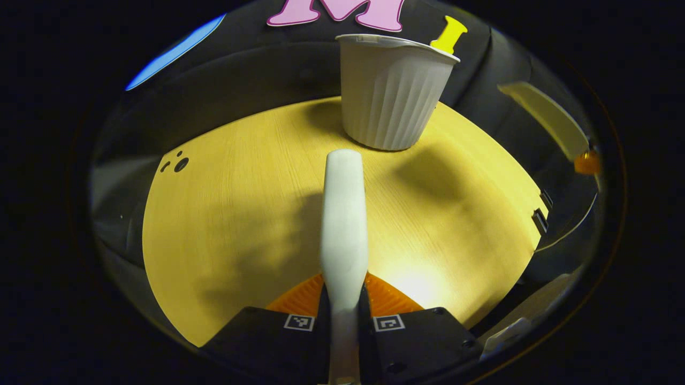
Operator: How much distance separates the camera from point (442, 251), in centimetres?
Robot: roughly 20.5 cm
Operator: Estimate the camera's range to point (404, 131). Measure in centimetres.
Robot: roughly 27.3 cm
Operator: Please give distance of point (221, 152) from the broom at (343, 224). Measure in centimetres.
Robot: roughly 36.3 cm
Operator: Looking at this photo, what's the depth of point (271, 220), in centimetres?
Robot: roughly 22.8 cm
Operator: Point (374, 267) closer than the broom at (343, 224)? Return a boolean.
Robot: false
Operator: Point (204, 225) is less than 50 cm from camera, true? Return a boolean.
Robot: true
